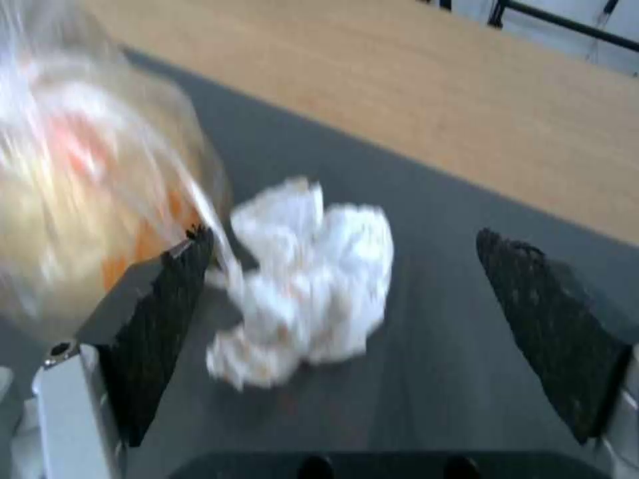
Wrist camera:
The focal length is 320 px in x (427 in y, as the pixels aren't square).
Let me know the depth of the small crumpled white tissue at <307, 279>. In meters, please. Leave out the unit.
0.135
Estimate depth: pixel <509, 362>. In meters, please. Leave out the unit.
0.157
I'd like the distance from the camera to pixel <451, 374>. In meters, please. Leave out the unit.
0.150
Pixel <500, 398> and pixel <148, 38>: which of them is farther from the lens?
pixel <148, 38>
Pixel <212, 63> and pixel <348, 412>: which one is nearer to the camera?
pixel <348, 412>
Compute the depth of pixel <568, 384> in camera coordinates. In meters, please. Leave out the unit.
0.083
